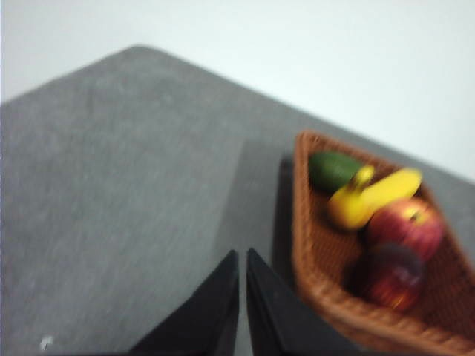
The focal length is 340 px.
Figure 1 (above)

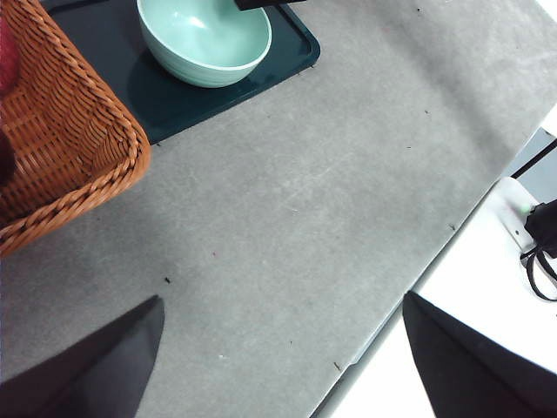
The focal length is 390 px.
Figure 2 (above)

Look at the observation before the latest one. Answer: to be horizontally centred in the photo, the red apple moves left.
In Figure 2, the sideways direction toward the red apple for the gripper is left.
